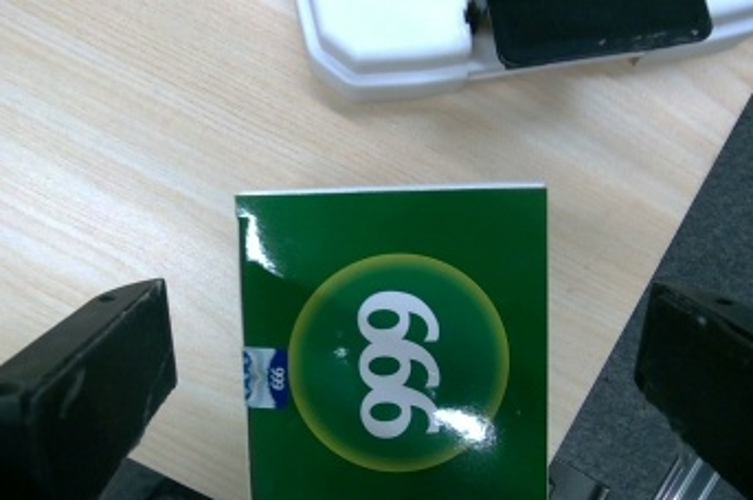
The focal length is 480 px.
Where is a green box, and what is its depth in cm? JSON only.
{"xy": [394, 275], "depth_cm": 11.4}
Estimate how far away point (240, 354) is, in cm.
19.3
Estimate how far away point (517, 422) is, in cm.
11.7
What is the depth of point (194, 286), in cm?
19.1
